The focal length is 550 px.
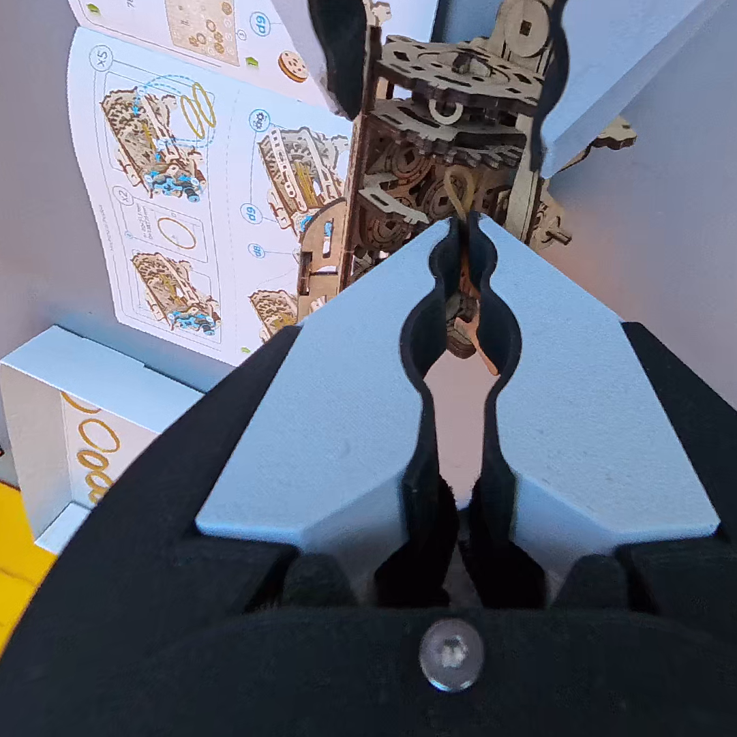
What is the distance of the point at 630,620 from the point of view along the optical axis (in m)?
0.05

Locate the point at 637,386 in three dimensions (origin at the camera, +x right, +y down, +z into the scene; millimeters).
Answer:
(41, 2, 79)

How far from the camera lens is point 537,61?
134 mm

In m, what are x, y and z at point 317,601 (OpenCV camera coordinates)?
(-0.004, 0.023, 0.064)

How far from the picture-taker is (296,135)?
209 millimetres

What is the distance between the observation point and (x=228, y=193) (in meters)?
0.23

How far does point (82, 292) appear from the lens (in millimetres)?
323

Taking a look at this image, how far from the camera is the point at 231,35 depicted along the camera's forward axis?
0.19 meters

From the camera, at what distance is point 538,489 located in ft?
0.23

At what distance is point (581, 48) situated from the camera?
2.91 inches

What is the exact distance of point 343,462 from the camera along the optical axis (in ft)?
0.25

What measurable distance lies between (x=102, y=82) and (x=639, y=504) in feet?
0.81

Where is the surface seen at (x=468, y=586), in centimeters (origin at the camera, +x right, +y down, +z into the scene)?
(4.8, 9.3, 25.9)

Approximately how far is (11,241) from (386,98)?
10.21 inches
